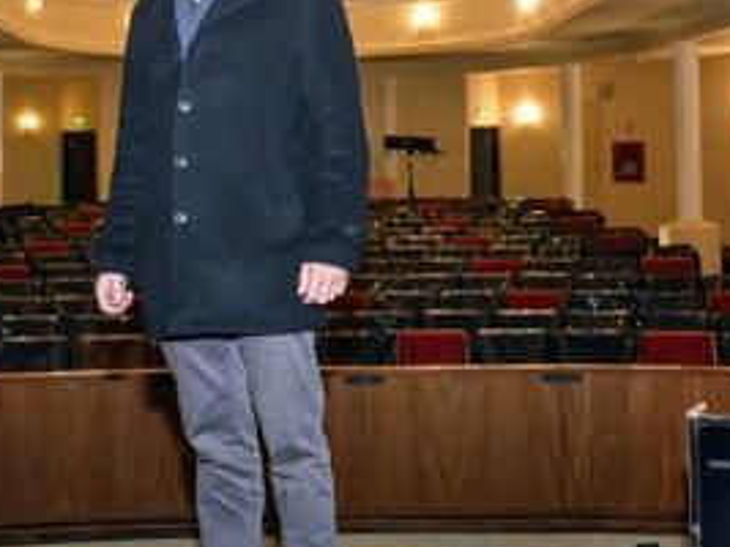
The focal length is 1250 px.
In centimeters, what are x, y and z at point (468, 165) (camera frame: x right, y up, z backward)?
(214, 226, -2622)

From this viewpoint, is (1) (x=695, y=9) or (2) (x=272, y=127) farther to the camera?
(1) (x=695, y=9)

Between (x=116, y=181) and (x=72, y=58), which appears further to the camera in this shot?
(x=72, y=58)

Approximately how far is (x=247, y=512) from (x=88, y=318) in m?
5.56

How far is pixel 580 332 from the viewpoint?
738cm

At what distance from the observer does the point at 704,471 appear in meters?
3.07

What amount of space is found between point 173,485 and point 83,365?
1397 millimetres

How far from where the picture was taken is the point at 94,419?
6175 mm

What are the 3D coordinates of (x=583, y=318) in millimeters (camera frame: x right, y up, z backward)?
(1394, -288, -8124)

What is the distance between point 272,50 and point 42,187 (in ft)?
79.4

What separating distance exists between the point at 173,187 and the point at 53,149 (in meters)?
24.3

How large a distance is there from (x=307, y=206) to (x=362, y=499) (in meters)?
3.82

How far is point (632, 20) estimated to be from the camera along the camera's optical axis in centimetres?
1651

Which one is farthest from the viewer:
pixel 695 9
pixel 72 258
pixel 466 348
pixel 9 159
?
pixel 9 159

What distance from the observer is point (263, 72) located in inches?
108

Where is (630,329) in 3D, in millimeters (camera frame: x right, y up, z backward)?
(1599, -338, -7695)

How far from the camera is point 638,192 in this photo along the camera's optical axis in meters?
23.7

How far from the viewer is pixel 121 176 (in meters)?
2.87

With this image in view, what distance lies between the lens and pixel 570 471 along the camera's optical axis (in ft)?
20.8

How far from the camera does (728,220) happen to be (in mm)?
20985

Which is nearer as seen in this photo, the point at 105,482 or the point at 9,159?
the point at 105,482

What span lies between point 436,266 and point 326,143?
29.6ft

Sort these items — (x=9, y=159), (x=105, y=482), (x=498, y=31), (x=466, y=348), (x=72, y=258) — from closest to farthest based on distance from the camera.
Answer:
(x=105, y=482)
(x=466, y=348)
(x=72, y=258)
(x=498, y=31)
(x=9, y=159)
